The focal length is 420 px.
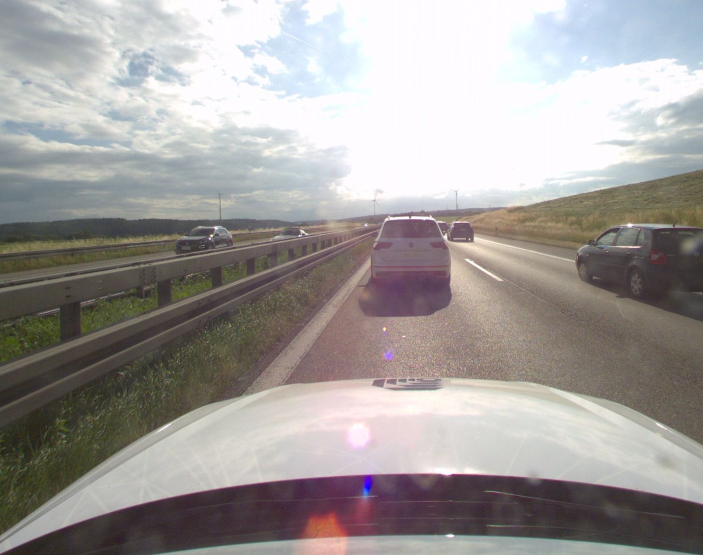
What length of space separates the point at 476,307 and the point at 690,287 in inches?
143

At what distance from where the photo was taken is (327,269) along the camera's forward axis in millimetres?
10760

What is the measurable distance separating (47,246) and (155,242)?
8.10 metres

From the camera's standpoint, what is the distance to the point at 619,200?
67.3m

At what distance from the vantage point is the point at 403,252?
8.98m

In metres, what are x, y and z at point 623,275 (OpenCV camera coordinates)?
(5.52, -0.01, 8.07)

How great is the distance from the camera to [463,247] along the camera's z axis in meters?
22.9

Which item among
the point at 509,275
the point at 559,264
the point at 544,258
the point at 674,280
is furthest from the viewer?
the point at 544,258

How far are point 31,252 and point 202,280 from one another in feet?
50.7

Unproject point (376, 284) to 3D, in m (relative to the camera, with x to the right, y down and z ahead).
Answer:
(0.60, 0.15, 9.55)

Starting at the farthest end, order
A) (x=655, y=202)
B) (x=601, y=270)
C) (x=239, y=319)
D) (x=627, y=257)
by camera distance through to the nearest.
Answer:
(x=655, y=202) → (x=601, y=270) → (x=627, y=257) → (x=239, y=319)

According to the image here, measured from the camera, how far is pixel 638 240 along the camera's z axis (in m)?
8.15

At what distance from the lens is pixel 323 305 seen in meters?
8.08

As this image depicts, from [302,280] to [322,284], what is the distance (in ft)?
2.35

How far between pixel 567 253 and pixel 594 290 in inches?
473

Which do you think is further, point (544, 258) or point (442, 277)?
point (544, 258)

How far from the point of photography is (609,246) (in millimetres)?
8692

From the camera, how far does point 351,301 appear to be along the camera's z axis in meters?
8.19

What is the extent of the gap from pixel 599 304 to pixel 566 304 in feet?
1.94

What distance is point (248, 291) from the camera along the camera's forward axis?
6.47m

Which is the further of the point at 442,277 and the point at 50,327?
the point at 442,277

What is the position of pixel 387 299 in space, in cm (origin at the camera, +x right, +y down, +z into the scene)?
(76, 41, 861)

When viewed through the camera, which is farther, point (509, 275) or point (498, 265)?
point (498, 265)
